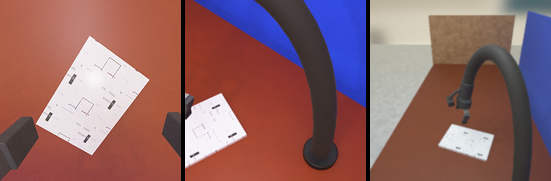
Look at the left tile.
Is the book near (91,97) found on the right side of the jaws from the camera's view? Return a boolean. false
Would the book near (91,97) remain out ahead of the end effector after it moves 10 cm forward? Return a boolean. true
